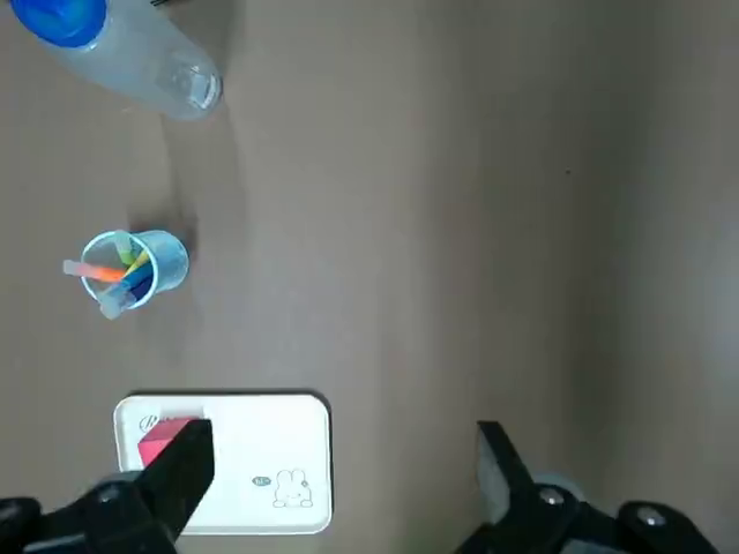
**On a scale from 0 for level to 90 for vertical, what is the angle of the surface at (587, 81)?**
0°.

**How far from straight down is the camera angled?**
8°.

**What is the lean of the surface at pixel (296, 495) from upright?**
89°.

